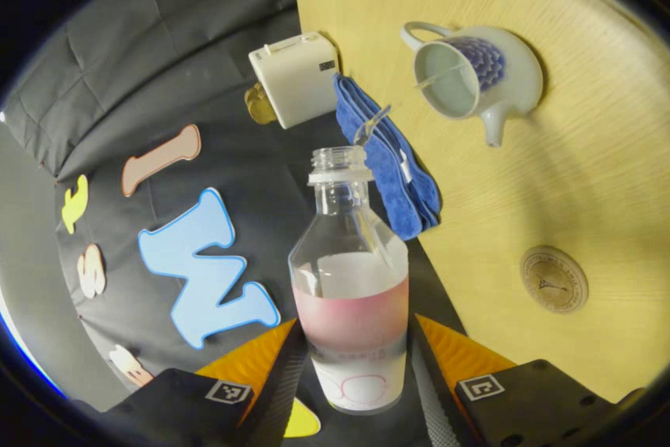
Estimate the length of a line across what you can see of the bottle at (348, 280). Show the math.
Actual size ≈ 5.2 cm
Edge pixels: (292, 280), (407, 280)
Size in the image = 407 - 292 = 115 px
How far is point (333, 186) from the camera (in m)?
0.106
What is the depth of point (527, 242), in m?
0.230
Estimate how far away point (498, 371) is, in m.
0.063
